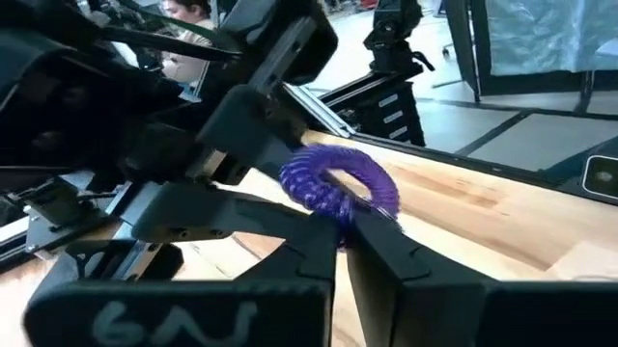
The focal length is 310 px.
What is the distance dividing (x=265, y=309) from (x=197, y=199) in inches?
4.64

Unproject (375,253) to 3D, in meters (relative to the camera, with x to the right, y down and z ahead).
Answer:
(0.014, 0.018, 0.071)

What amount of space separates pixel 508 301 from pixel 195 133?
0.15 meters

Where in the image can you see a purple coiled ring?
(340, 185)

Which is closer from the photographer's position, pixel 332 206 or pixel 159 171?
pixel 332 206

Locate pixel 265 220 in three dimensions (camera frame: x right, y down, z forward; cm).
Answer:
(-2.4, 2.3, 16.1)

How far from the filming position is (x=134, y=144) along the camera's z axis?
0.14 m

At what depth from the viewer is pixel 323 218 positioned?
0.09 metres

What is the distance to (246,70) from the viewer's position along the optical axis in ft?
0.52

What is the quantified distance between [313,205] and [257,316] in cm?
6.4

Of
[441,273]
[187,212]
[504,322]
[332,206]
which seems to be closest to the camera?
[504,322]

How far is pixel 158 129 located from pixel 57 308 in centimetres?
12.3

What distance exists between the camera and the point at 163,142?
14.7cm

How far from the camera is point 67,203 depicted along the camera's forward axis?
0.44m

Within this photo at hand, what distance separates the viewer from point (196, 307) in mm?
36

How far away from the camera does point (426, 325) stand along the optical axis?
53 millimetres

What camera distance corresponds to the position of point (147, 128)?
0.14 meters
